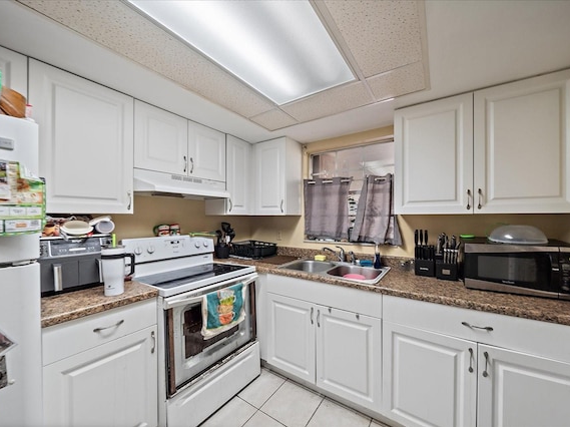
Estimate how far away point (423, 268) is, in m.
1.673
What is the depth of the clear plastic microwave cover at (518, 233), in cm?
138.6
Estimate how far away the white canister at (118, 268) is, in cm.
127.7
